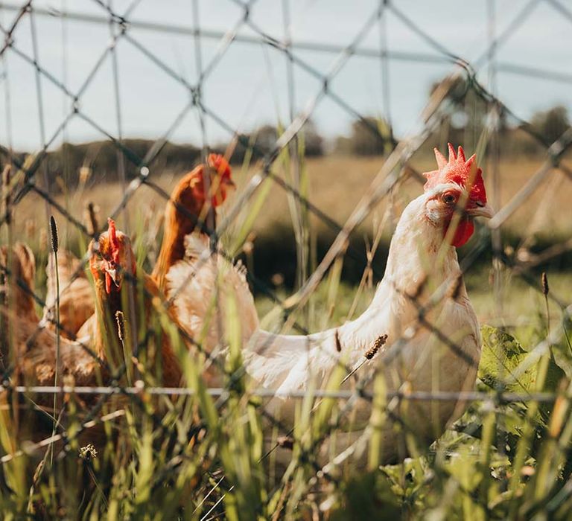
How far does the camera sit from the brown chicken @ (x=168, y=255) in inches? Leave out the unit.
55.8
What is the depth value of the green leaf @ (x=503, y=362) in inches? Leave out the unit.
36.8
